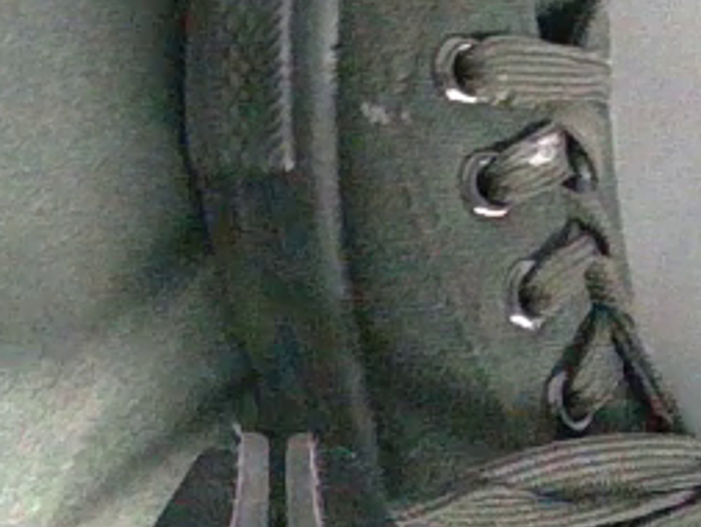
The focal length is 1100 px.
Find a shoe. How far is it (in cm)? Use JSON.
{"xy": [394, 92], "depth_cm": 14.9}
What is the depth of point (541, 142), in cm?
15.5
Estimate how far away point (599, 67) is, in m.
0.176
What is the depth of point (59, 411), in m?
0.147
